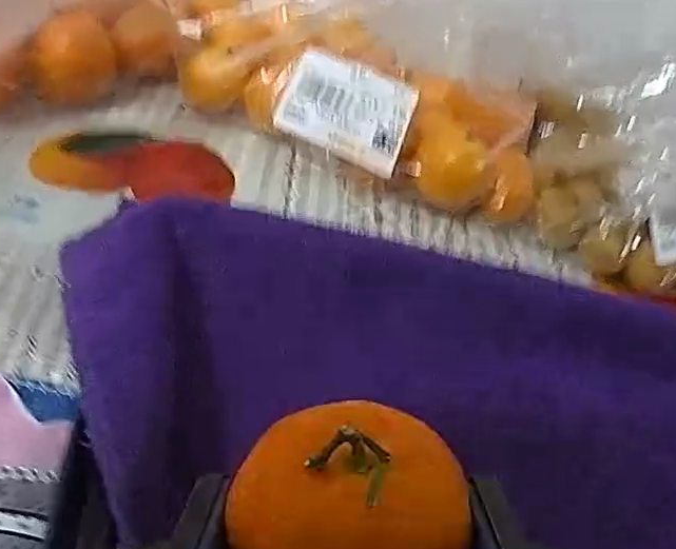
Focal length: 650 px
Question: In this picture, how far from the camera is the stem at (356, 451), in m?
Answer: Depth: 0.10 m.

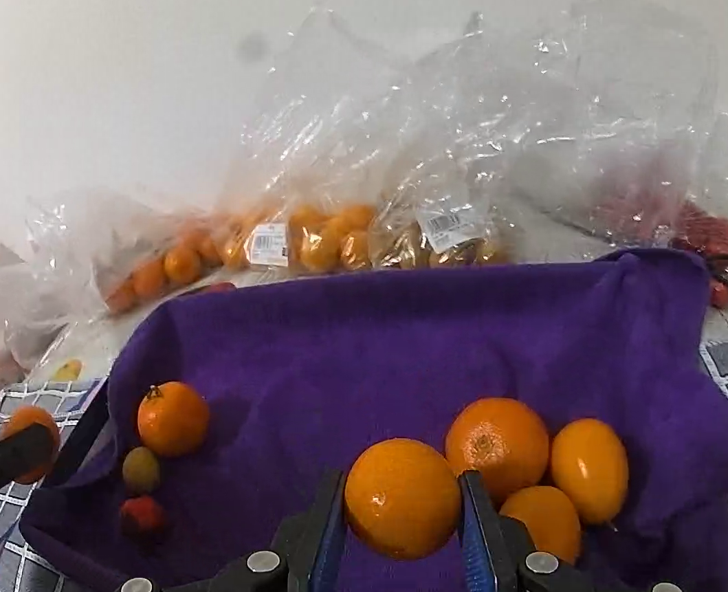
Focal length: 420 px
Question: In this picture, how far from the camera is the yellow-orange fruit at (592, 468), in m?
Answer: Depth: 0.13 m.

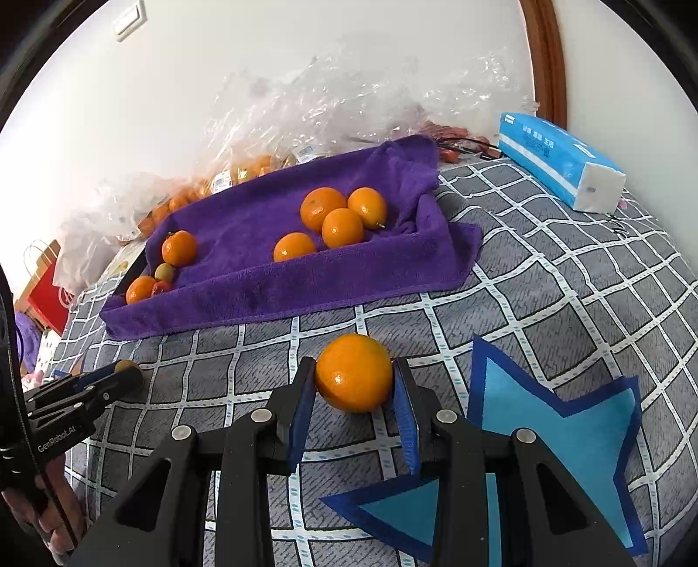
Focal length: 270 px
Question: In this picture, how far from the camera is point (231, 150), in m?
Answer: Depth: 0.38 m.

